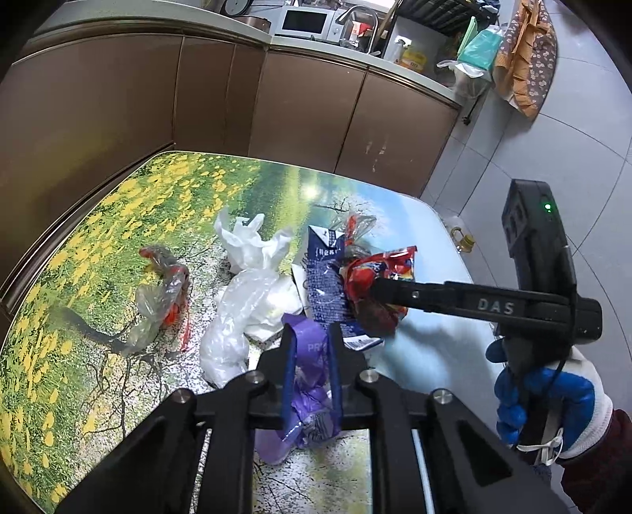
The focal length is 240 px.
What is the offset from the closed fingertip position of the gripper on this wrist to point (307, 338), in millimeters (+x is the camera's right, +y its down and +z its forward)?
(-3, 3, -8)

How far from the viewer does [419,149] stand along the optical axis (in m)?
0.945

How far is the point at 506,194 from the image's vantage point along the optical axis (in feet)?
2.067

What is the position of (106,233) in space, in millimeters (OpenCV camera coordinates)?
(-252, -40, 213)

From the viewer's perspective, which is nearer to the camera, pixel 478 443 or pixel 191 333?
pixel 478 443

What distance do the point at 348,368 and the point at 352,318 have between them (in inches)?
3.67

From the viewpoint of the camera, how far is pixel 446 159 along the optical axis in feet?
2.915

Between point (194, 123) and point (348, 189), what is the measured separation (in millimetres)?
519

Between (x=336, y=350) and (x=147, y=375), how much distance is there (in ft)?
0.477

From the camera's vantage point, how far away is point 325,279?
0.194 m

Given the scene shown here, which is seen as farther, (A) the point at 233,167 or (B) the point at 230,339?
(A) the point at 233,167

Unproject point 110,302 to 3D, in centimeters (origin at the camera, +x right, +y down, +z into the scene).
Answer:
(-18.6, 3.3, 16.3)

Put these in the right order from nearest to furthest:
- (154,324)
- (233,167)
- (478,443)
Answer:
(478,443) → (154,324) → (233,167)

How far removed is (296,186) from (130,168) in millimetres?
374

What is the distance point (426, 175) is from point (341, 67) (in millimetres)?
640

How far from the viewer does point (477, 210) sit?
80.6cm

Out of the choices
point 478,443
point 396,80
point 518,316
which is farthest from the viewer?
point 396,80

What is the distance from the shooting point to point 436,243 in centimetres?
35.6

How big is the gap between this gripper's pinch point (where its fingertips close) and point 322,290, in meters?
0.059

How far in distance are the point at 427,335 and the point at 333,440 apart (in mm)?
145

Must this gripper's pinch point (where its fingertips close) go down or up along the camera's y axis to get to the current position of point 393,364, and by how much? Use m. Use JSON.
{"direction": "down", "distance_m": 0.052}

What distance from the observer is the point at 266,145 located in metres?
1.054

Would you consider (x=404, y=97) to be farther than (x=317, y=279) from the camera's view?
Yes

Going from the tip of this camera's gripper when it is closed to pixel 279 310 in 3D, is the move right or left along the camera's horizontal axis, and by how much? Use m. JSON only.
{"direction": "left", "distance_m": 0.026}

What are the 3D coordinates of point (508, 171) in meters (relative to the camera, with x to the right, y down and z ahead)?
(0.719, -0.348, 0.621)

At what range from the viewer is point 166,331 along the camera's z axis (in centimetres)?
16.5

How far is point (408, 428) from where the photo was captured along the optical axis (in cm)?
5.2
